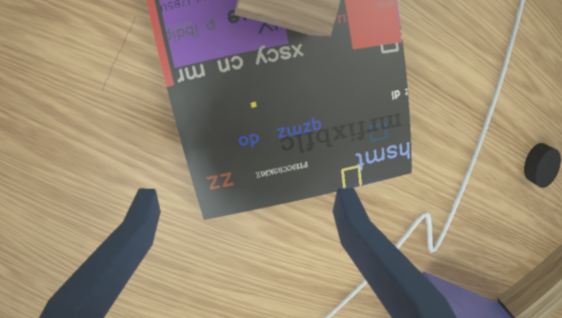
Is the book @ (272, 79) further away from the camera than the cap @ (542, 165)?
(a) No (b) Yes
a
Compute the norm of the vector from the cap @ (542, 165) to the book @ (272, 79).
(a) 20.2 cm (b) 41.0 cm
a
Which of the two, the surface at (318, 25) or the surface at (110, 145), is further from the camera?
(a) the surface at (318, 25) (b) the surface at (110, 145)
b
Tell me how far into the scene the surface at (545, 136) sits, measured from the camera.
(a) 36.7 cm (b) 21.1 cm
b
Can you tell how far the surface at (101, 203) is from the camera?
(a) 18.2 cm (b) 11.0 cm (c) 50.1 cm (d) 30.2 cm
a
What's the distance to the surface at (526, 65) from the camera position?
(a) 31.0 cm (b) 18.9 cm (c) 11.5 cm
b
